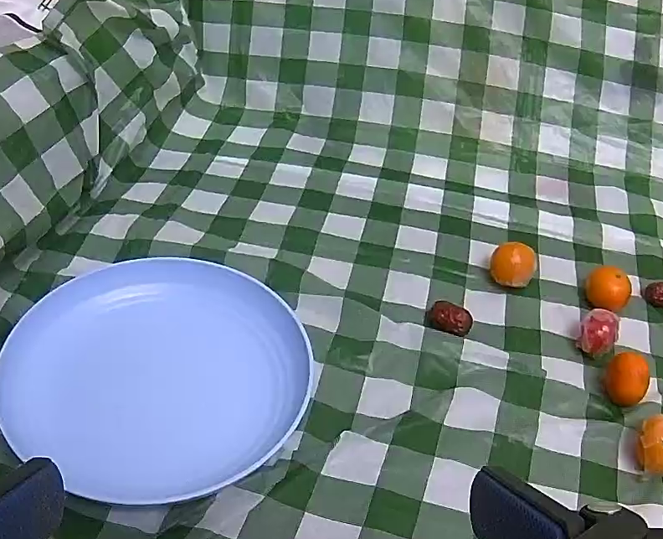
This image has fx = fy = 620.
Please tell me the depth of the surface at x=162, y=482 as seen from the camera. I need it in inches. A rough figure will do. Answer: 13 inches
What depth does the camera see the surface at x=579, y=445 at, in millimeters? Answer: 366 millimeters
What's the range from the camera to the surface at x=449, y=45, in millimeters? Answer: 599 millimeters
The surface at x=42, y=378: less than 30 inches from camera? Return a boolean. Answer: True
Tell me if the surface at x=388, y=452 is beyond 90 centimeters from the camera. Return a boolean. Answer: False
